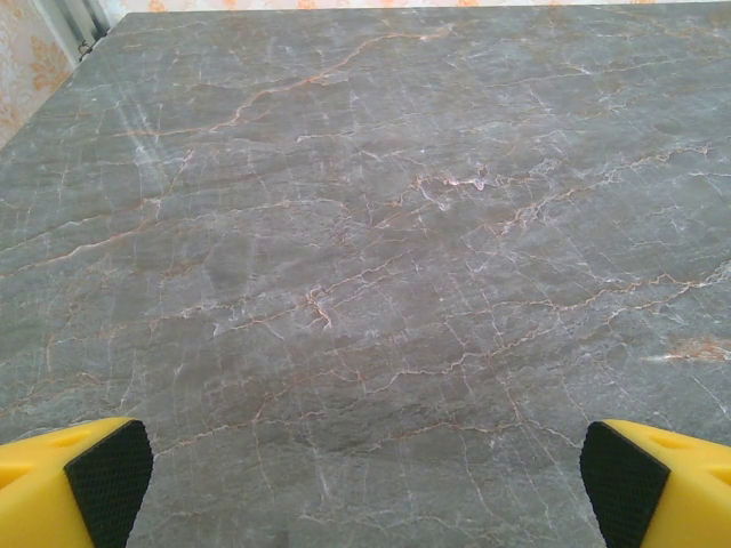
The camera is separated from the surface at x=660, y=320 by 7.2 inches.
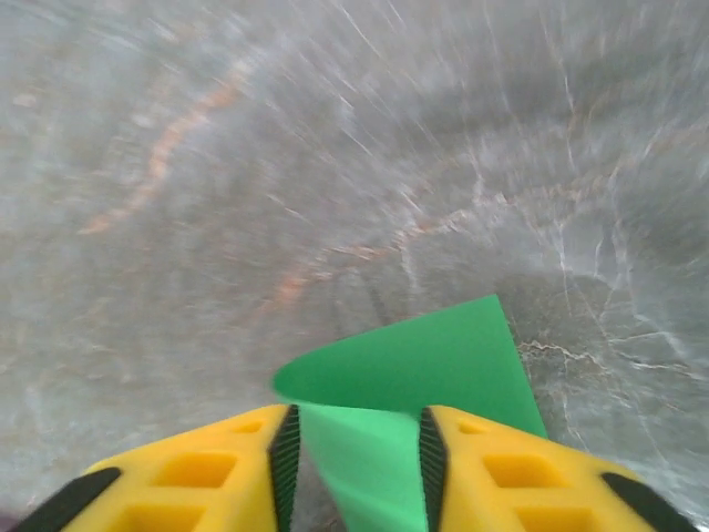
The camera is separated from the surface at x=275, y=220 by 7.8 inches.
